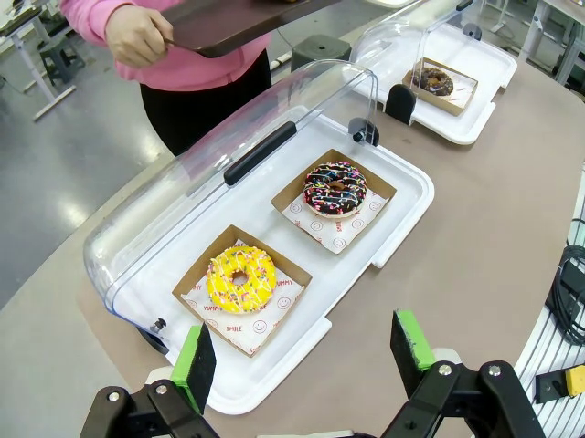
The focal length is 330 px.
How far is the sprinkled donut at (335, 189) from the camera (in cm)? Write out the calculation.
Actual size ≈ 9.2 cm
Edges: (303, 189), (366, 189)
Apparent size = 366 − 303 = 63 px
Depth = focal length × actual size ÷ apparent size = 330 × 9.2 ÷ 63 = 48.2 cm
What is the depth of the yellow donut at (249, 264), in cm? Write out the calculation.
Actual size ≈ 9.2 cm
Edges: (207, 280), (276, 280)
Apparent size = 276 − 207 = 69 px
Depth = focal length × actual size ÷ apparent size = 330 × 9.2 ÷ 69 = 44.0 cm
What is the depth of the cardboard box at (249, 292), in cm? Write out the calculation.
Actual size ≈ 14.1 cm
Edges: (200, 256), (283, 318)
Apparent size = √((283 − 200)² + (318 − 256)²) = 104 px
Depth = focal length × actual size ÷ apparent size = 330 × 14.1 ÷ 104 = 44.7 cm
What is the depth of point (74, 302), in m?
1.396
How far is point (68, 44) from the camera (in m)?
2.448
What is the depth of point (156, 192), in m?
0.329
